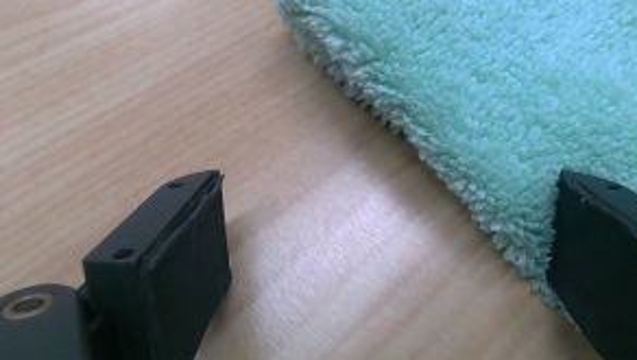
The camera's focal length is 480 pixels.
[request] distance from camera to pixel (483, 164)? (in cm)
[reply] 9.2 centimeters
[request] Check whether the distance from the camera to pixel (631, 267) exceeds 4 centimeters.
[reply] yep
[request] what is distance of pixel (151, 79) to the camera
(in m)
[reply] 0.129 meters
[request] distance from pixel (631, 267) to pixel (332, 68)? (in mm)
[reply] 81 millimeters
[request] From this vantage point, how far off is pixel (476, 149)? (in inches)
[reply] 3.7 inches
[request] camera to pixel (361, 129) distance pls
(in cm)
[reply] 12.0 centimeters
